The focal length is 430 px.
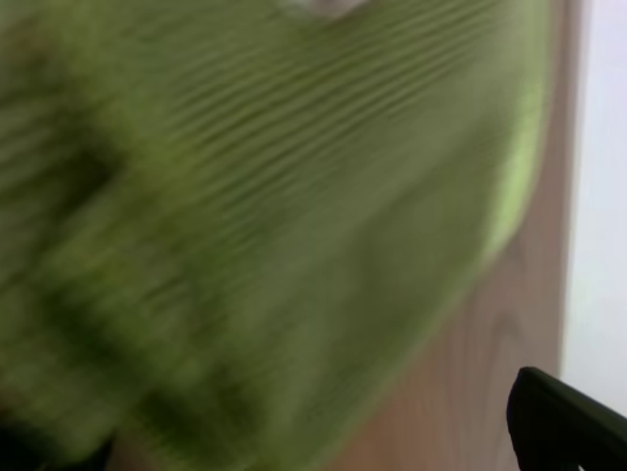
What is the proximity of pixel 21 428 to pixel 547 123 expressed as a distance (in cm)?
26.4

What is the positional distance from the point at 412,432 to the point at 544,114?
0.188 metres

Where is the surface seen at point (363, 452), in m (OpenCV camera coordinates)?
(0.024, 0.104, 0.203)

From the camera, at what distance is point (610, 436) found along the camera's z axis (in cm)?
6.5

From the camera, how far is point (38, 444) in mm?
68

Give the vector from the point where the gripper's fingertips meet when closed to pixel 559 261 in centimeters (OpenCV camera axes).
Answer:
(19.5, -1.4, 23.8)

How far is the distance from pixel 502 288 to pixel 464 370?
0.056m

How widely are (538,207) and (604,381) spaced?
26.9 cm

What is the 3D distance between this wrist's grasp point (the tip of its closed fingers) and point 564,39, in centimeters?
23.2

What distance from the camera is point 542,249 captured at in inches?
11.62

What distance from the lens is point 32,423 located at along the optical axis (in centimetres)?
6.7

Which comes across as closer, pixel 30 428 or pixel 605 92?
pixel 30 428

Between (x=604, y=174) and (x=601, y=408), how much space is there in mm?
273

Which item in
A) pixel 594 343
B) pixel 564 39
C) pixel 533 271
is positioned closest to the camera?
pixel 564 39

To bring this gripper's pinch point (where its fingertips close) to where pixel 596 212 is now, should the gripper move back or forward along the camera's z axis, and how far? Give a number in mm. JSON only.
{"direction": "forward", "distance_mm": 217}

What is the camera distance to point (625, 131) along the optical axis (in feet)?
0.866

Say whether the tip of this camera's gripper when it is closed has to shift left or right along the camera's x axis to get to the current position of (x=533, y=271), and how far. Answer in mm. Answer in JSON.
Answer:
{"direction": "right", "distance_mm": 155}

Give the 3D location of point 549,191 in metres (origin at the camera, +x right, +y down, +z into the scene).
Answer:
(0.150, -0.028, 0.271)

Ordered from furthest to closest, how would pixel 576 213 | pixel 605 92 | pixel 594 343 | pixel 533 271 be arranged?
pixel 594 343, pixel 576 213, pixel 533 271, pixel 605 92

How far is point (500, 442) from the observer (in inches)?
14.72

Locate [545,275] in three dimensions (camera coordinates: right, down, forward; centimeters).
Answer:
(17.4, 3.0, 31.8)

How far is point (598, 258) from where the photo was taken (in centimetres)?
33.5

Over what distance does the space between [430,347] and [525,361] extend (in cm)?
18.2

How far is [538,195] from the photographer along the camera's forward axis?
0.260 m

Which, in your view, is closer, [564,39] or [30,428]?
[30,428]

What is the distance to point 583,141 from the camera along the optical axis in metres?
0.283
